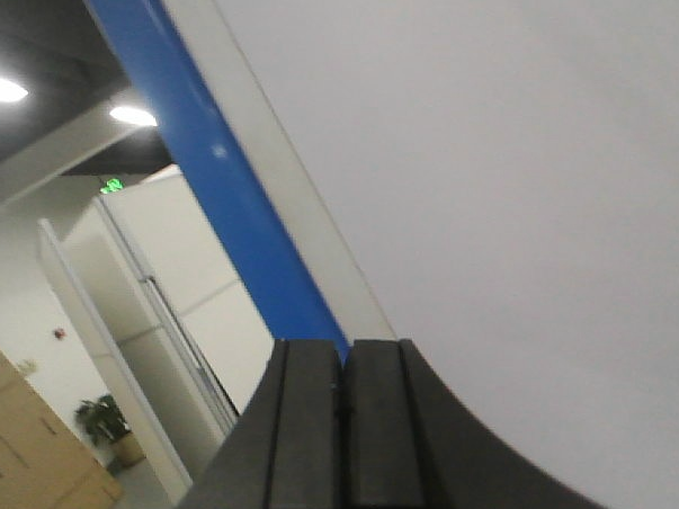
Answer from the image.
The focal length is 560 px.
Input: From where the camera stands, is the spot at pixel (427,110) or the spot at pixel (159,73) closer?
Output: The spot at pixel (427,110) sits closer.
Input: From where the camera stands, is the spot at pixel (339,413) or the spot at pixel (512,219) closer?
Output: The spot at pixel (339,413) sits closer.
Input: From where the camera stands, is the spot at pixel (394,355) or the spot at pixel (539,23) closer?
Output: The spot at pixel (394,355) sits closer.
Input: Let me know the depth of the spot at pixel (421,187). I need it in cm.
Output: I'd say 37.4 centimetres.
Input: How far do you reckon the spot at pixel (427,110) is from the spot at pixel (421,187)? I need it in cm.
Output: approx 6.4 centimetres
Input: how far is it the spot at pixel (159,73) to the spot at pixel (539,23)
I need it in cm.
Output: That's roughly 26.0 centimetres.
